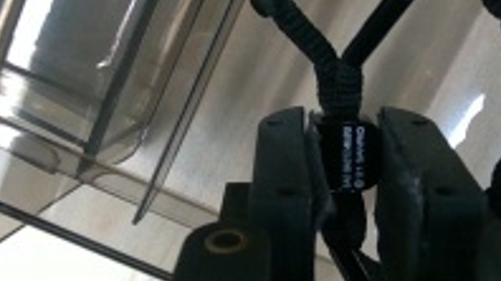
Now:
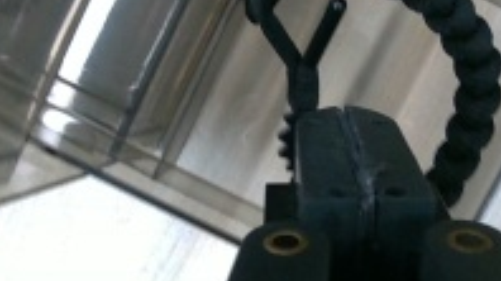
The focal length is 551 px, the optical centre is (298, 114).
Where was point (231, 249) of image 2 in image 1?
hidden
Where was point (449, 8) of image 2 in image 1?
out of view
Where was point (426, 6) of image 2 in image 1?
out of view
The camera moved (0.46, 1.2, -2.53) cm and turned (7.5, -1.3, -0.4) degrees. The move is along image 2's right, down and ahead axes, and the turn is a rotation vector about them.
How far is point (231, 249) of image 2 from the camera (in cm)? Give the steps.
Match in image 1: hidden, so can't triangulate
Depth by eye: about 17.6 cm
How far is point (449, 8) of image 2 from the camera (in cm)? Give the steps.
Match in image 1: out of view, so can't triangulate
Depth by eye: about 10.1 cm
